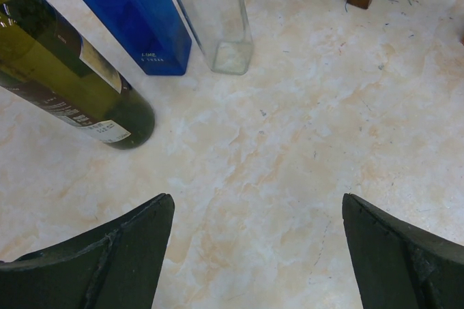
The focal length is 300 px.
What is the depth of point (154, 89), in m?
0.394
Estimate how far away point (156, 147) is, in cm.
37.0
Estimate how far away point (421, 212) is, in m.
0.307
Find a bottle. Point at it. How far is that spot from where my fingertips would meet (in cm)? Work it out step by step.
Where the fingertips would meet: pixel (256, 202), depth ≈ 14.9 cm
Bottle: pixel (25, 49), depth ≈ 20.9 cm
Ahead = object depth - fingertip depth = 20.9 - 14.9 = 6.0 cm
Right of the fingertips ≈ -16.6 cm
Down from the fingertips ≈ -10.1 cm
Straight-line distance = √(ahead² + right² + down²) = √(6.0² + (-16.6)² + (-10.1)²) = 20.3 cm
